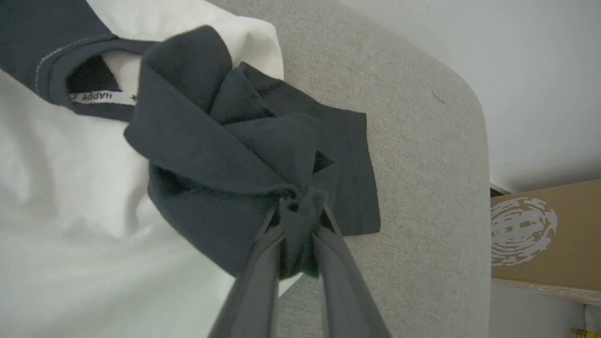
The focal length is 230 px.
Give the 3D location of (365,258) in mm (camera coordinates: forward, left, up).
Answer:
(175, -51, -69)

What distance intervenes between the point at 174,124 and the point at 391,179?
176 millimetres

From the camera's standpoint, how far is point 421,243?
202 millimetres

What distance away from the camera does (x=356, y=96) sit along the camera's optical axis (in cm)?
22.1

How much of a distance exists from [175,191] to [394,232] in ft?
0.544

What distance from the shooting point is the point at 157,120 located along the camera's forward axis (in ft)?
0.352

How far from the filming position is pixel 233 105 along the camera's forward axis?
135 mm

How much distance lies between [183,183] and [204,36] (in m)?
0.079

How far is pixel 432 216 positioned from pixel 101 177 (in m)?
0.255

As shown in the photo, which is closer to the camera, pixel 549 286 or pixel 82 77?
pixel 82 77

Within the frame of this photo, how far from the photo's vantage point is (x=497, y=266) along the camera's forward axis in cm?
60.8

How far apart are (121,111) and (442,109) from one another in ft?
1.017

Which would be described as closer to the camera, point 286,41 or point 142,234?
point 142,234

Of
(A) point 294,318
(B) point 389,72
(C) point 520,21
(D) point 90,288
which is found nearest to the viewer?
(D) point 90,288

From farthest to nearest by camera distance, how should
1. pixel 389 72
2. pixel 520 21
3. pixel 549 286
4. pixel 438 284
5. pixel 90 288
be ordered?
pixel 549 286 > pixel 520 21 > pixel 389 72 > pixel 438 284 > pixel 90 288

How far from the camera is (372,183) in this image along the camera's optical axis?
19.3 centimetres

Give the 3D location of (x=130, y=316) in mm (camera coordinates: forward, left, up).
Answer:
(116, 86, -76)

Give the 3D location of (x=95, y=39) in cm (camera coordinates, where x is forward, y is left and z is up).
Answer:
(13.0, 11.8, 7.5)

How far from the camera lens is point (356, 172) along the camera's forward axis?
188 mm

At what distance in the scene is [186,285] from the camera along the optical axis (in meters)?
0.128

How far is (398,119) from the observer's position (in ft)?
0.770
